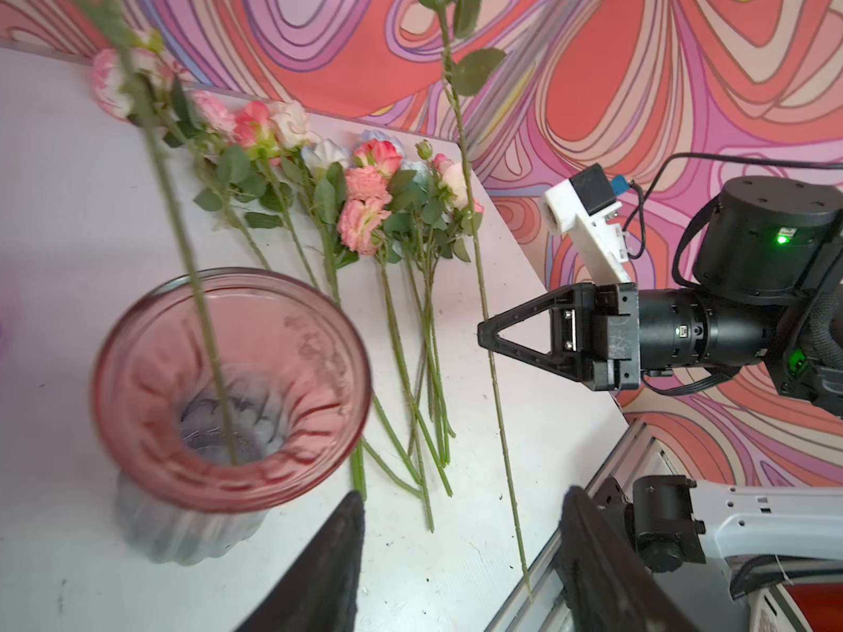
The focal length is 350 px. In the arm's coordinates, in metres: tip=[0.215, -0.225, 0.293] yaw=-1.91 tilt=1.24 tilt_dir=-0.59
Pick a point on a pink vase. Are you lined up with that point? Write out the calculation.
Pink vase: pixel (192, 503)
Spot straight below the gripper: (243, 590)
Offset right in the image ≈ -0.058 m
Offset up in the image ≈ 0.009 m
Image right, in the arm's axes = (cos(yaw), sin(yaw)) = (cos(-1.91), sin(-1.91)) = (-0.333, -0.943)
Image up, in the arm's axes = (-sin(yaw), cos(yaw)) = (0.943, -0.333)
Move = offset right × image right + offset up × image up = -0.058 × (-0.333, -0.943) + 0.009 × (0.943, -0.333) = (0.028, 0.052) m
Target = tip + move = (0.215, -0.225) + (0.028, 0.052) = (0.243, -0.173) m
Distance to move = √(0.028² + 0.052²) = 0.059 m
Lined up (within 0.02 m)? 0.059 ≥ 0.02, so no
